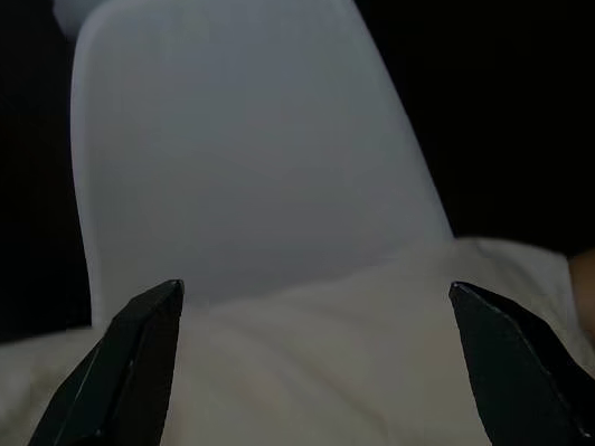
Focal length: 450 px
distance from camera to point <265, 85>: 17 inches
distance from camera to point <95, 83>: 17 inches
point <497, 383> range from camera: 4 inches
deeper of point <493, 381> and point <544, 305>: point <544, 305>
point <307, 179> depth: 17 inches
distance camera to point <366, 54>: 16 inches
